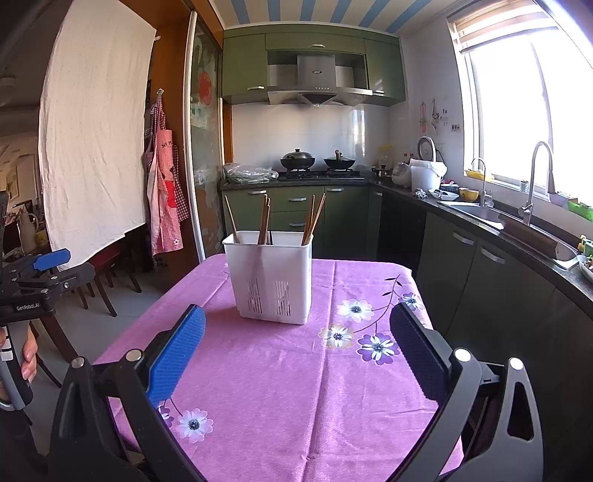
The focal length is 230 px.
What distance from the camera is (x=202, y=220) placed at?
57.95 inches

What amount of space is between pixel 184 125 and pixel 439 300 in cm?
169.7

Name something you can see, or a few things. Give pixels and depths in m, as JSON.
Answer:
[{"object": "pink-clothed desk", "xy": [281, 370], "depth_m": 0.302}]

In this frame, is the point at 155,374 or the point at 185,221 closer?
the point at 155,374

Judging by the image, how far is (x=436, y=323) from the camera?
952mm

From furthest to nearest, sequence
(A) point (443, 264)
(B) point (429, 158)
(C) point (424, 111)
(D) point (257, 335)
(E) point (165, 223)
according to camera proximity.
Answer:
(C) point (424, 111)
(B) point (429, 158)
(E) point (165, 223)
(A) point (443, 264)
(D) point (257, 335)

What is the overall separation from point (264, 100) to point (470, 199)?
2029mm

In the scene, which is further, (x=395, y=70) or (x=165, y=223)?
(x=395, y=70)

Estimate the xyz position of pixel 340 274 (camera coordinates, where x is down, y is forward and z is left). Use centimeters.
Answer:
(7.5, 56.3, -11.4)

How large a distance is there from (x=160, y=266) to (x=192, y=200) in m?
1.208

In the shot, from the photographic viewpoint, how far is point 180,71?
985 mm

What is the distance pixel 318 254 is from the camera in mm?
2113

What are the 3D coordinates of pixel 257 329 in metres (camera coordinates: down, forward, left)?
(0.153, 0.391, 0.067)

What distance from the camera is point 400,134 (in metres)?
1.987

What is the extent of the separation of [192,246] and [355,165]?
1840mm

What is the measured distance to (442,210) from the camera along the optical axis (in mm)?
900

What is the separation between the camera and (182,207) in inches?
50.84

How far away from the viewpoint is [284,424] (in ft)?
0.710
